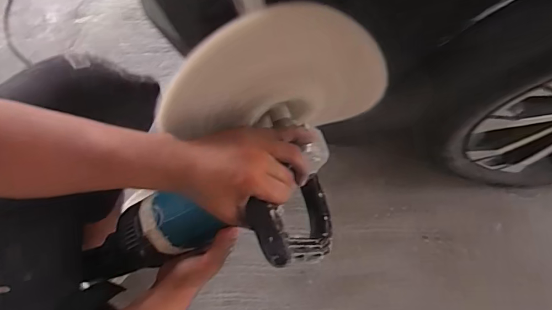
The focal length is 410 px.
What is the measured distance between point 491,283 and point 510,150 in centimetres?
28.1

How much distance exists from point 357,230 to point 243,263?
9.81 inches

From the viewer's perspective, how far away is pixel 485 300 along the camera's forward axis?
80.5cm

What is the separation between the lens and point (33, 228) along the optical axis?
46.3 cm

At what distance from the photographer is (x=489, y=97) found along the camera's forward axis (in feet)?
1.792

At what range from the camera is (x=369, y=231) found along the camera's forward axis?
860 millimetres

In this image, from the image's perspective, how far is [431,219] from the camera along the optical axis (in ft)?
2.874

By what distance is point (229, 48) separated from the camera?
1.249ft

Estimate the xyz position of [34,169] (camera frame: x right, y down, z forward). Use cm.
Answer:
(-22.3, 1.3, 38.3)

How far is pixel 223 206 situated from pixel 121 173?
0.331ft

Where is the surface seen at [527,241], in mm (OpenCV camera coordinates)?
(531, 184, 855)

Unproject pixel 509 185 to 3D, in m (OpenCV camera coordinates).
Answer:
(0.512, 0.067, 0.887)

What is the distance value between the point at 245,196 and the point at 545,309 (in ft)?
2.416

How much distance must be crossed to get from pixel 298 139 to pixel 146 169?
150 mm

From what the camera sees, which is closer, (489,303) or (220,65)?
(220,65)

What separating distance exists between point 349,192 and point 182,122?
51.9cm

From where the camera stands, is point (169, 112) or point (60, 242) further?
point (60, 242)

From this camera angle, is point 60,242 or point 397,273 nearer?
point 60,242

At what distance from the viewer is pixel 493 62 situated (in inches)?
18.18

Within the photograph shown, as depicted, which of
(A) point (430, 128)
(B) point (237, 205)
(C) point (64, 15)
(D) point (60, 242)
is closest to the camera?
(B) point (237, 205)

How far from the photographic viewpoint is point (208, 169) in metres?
0.381

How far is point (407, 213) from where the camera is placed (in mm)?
876

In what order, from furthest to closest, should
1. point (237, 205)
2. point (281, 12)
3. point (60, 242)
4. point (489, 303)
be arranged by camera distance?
point (489, 303)
point (60, 242)
point (237, 205)
point (281, 12)
